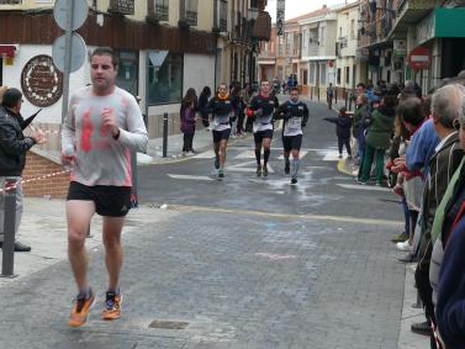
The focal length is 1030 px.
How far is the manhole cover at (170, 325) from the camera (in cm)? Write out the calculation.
Edge pixels: (149, 323), (187, 326)
Physical size ≈ 27.6 cm
Apparent size = √((187 − 149)² + (326 − 323)²) = 38 px
Distance = focal length × physical size ÷ apparent size = 1030 × 27.6 ÷ 38 = 748.1 cm
